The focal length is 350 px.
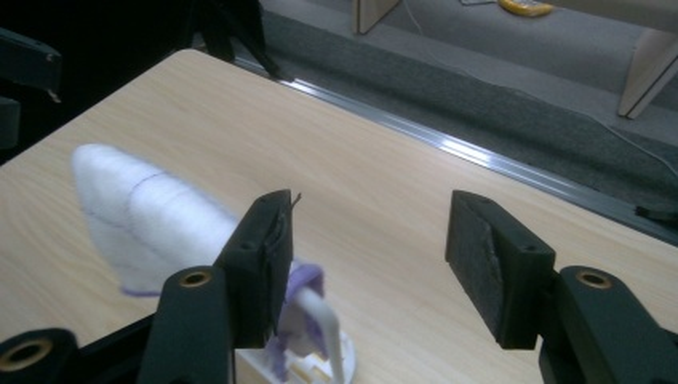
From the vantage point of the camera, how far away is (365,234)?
1.193 ft

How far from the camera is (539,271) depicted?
7.0cm

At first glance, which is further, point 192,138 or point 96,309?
point 192,138

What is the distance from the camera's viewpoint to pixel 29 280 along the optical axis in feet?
1.137

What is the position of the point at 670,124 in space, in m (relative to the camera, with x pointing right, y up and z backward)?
(1.241, 0.253, -1.290)

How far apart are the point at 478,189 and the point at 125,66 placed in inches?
51.00

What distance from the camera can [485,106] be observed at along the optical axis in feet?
4.507

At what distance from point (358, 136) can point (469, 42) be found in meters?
1.434

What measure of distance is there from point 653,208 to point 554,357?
1356 millimetres

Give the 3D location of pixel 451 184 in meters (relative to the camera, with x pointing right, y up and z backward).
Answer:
(0.129, 0.008, -0.395)

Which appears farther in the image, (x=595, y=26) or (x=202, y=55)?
(x=595, y=26)

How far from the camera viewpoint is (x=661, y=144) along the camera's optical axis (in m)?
1.232

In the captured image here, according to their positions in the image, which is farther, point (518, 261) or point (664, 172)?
point (664, 172)

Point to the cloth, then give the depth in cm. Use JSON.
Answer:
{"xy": [151, 210], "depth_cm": 15.3}

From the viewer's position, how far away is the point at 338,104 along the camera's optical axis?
54.98 inches

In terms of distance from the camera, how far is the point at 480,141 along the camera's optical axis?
1.275m

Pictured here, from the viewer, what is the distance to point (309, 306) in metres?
0.130
